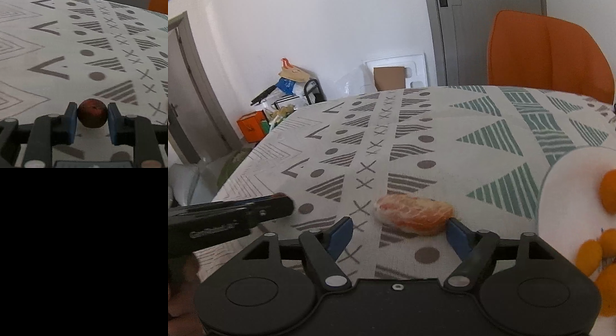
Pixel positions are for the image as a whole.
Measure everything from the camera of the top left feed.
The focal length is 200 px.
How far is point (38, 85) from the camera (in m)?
0.193
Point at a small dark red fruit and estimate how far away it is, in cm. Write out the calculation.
Location: (93, 116)
Edge pixels: (92, 98), (92, 128)
Size in pixels = 128 − 98 = 30 px
Physical size ≈ 2.2 cm
Depth = focal length × physical size ÷ size in pixels = 200 × 2.2 ÷ 30 = 14.7 cm
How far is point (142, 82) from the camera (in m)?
0.231
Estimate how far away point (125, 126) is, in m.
0.103
